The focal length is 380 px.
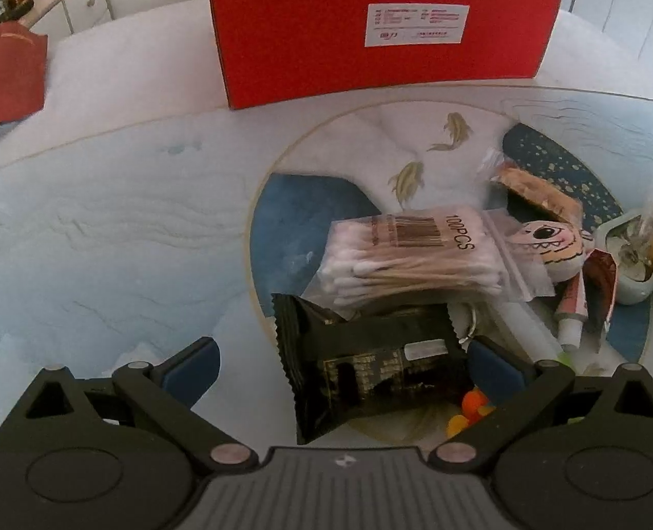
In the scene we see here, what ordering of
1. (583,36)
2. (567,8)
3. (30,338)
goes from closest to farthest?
(30,338), (583,36), (567,8)

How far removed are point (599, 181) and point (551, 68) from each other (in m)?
0.169

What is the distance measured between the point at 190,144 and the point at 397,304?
17.6 centimetres

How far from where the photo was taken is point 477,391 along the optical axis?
0.125 m

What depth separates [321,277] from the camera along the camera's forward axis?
150 millimetres

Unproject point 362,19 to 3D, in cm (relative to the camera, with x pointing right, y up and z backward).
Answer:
(2.2, 16.0, -21.3)

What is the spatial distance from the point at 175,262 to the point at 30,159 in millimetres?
202

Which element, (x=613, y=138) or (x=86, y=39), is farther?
(x=86, y=39)

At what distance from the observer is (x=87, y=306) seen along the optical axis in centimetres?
17.3

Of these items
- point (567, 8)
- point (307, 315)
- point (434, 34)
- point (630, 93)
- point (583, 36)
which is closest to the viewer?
point (307, 315)

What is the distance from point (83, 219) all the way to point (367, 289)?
0.181 meters

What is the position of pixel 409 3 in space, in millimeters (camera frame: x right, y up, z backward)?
(53, 173, -208)

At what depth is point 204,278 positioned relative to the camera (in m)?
0.181

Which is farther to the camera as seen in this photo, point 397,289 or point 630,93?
point 630,93

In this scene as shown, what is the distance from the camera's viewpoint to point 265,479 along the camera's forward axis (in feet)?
0.181

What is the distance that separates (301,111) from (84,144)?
171 millimetres

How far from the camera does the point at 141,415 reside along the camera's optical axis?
74 millimetres

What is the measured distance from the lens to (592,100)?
0.910 feet

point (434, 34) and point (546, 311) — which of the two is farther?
point (434, 34)

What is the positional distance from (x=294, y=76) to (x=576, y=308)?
0.734 feet

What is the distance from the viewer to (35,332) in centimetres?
16.3

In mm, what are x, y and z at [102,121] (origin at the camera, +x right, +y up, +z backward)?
(-185, 114, -261)

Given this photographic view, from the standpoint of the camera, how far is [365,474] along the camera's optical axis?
5.6 centimetres
